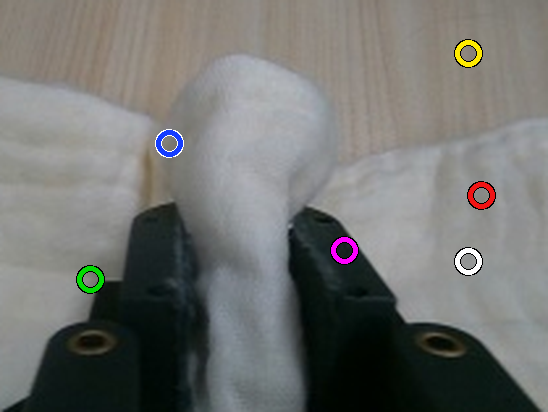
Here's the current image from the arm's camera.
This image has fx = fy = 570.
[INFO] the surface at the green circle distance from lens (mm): 103
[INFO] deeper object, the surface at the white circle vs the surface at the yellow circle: surface at the yellow circle
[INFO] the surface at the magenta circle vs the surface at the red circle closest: surface at the magenta circle
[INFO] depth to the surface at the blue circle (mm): 107
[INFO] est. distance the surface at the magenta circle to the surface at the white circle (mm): 56
